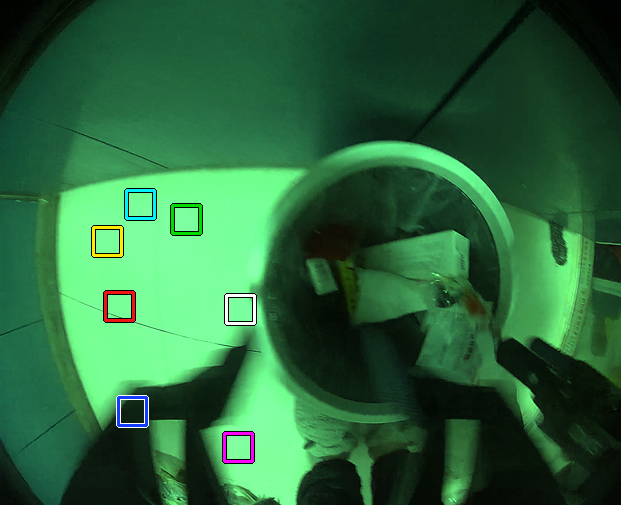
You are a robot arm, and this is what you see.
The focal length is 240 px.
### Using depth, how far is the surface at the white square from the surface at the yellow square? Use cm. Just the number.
42.6

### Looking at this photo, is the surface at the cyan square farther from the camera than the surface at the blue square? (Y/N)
Y.

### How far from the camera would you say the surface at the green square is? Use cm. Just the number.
44.4

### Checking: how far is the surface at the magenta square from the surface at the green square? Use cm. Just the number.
59.7

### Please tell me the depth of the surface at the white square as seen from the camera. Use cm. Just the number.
45.3

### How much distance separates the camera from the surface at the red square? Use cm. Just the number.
47.7

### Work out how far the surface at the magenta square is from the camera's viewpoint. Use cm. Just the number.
48.8

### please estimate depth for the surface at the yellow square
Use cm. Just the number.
46.5

